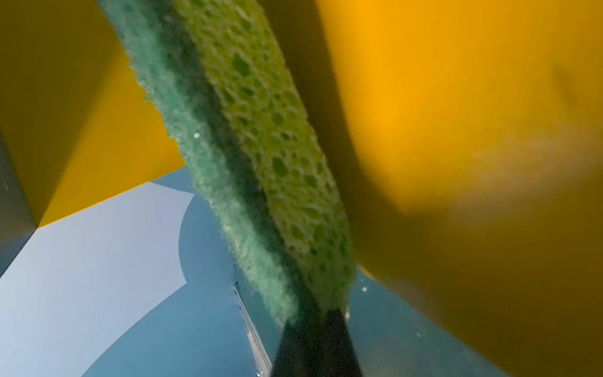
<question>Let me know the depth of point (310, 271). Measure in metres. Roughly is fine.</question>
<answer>Maybe 0.09 metres.</answer>
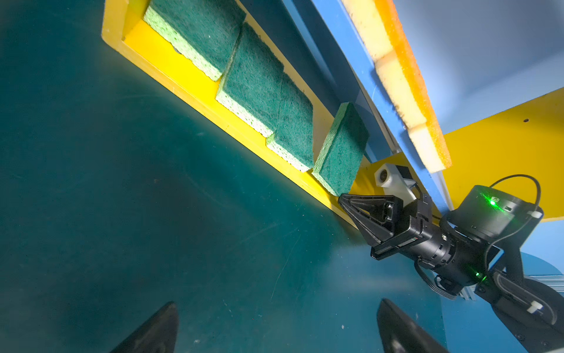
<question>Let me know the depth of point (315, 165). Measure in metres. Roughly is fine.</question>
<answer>Maybe 0.26 metres.</answer>
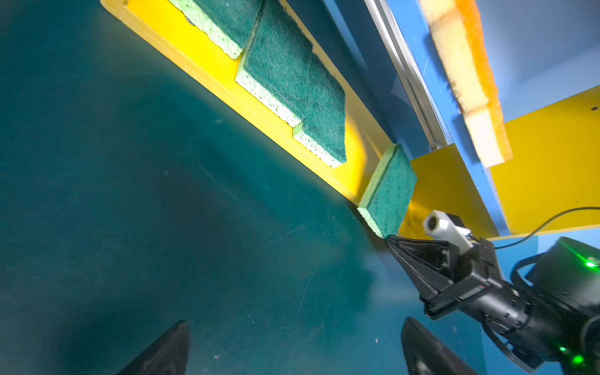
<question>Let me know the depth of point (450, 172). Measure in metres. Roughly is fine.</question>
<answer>Maybe 0.41 metres.</answer>
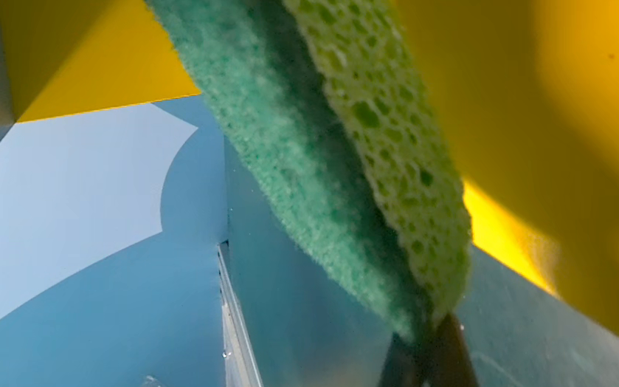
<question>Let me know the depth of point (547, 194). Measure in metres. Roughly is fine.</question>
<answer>Maybe 0.09 metres.</answer>
